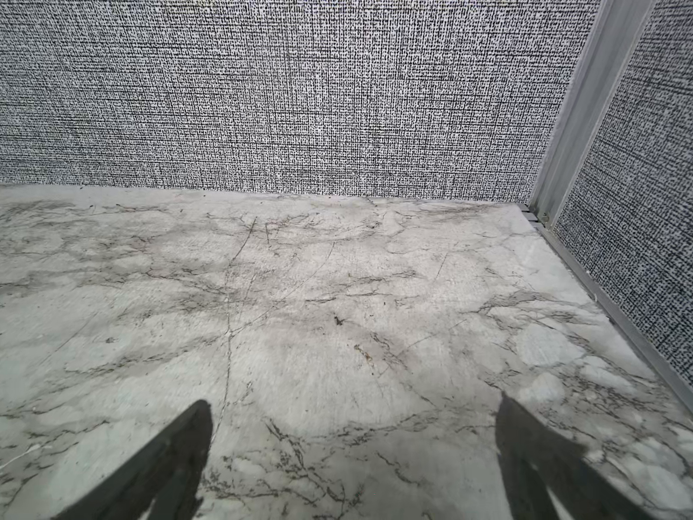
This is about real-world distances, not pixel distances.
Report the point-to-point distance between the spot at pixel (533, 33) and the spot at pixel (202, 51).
16.4 inches

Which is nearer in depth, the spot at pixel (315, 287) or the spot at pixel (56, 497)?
the spot at pixel (56, 497)

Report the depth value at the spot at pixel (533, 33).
13.2 inches

